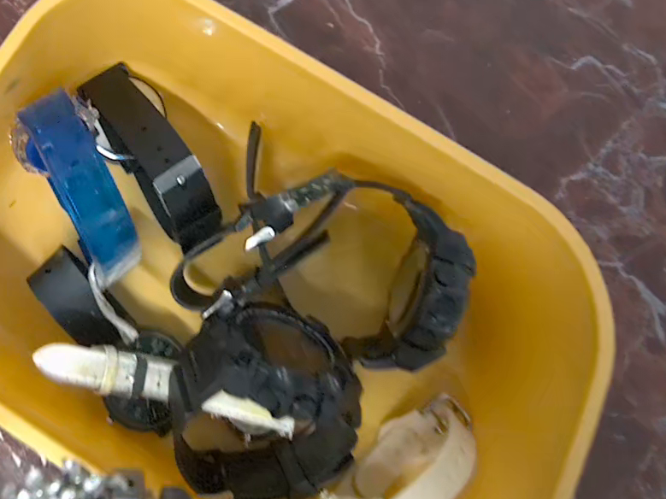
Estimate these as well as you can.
The yellow storage box at (568, 344) — depth?
A) 0.129m
B) 0.185m
C) 0.090m
D) 0.265m
D
is pixel (161, 123) behind pixel (419, 427) depth-wise
A) Yes
B) No
B
Measure the yellow storage box at (568, 344) to pixel (59, 55), straight line.
A) 0.226m
B) 0.607m
C) 0.996m
D) 0.370m
A
Could you estimate how far pixel (3, 321) is from the camera?
A) 0.053m
B) 0.227m
C) 0.469m
D) 0.110m
B
For this image, determine the depth of pixel (8, 361).
A) 0.308m
B) 0.213m
C) 0.147m
D) 0.101m
B
Is pixel (539, 324) more in the foreground than pixel (59, 55)?
A) Yes
B) No
B
